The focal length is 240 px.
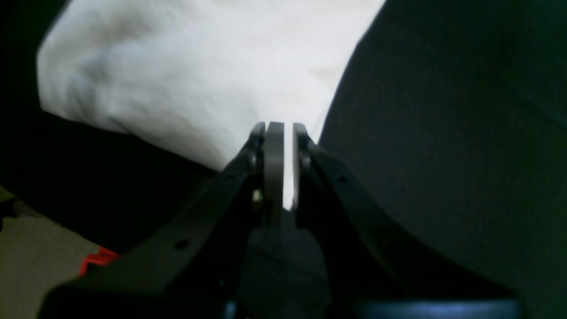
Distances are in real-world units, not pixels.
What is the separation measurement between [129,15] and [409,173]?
0.870 ft

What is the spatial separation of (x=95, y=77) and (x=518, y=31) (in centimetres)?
37.0

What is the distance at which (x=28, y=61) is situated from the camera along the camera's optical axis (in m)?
0.205

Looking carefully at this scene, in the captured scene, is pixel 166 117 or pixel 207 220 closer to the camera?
pixel 207 220

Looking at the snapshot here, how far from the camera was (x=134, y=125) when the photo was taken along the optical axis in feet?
0.649

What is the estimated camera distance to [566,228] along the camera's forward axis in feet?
0.700

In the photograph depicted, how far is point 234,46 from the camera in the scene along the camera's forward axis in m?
0.200

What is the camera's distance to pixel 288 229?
0.672 feet

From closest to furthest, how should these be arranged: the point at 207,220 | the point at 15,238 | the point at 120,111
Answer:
the point at 207,220 < the point at 120,111 < the point at 15,238

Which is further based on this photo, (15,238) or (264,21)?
(15,238)

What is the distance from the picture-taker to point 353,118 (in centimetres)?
21.1

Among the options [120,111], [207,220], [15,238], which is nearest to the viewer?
[207,220]

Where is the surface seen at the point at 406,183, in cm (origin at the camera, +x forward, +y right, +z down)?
(21.0, 10.6, 2.1)

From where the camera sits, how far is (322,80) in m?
0.210

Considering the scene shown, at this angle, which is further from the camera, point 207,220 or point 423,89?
point 423,89

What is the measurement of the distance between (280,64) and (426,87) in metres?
0.131

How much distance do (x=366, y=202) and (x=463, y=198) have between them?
19.5 cm

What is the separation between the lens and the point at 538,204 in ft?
0.701

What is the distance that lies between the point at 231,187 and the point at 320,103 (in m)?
0.150

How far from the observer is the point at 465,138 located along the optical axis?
214 mm

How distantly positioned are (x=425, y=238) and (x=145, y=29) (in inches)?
11.45

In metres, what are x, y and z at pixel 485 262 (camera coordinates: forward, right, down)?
(0.210, 0.176, 0.090)

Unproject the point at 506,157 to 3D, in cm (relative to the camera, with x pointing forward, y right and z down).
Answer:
(21.4, 19.8, -0.2)
